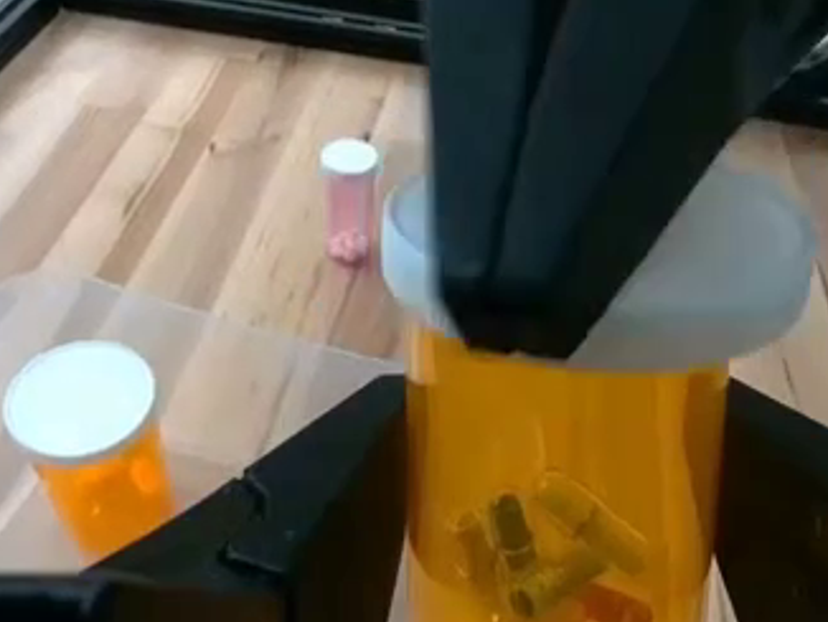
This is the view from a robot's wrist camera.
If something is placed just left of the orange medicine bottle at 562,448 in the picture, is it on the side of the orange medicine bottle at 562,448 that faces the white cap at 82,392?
Yes

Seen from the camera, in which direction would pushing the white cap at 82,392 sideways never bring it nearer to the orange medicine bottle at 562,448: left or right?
Left

